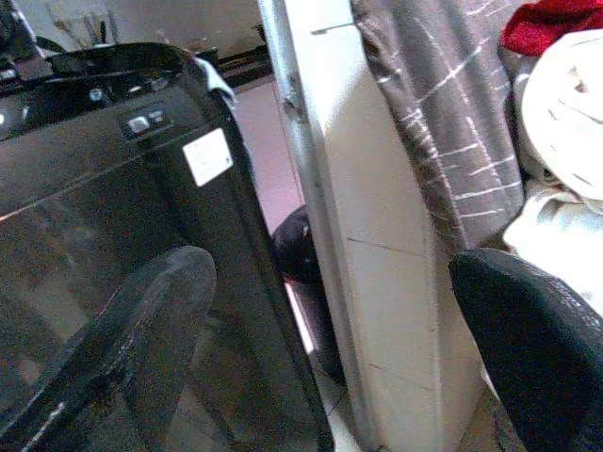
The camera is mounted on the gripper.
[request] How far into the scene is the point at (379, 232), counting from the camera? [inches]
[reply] ~20.9 in.
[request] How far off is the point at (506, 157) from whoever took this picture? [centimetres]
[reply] ~26.4 cm.
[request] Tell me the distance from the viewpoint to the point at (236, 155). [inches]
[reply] ~17.8 in.
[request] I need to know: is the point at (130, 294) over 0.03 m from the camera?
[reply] Yes.
